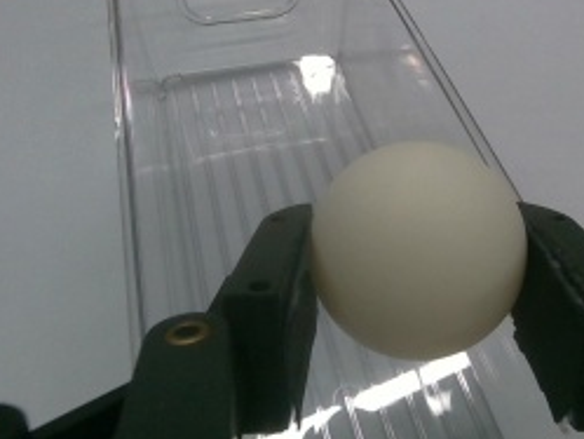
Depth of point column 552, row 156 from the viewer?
About 22.8 centimetres from the camera.
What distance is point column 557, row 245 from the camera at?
Approximately 6.8 centimetres.
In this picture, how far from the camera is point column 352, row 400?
Looks like 17.1 centimetres.
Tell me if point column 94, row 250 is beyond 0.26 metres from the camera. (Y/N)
N.
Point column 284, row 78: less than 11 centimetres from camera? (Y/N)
N.
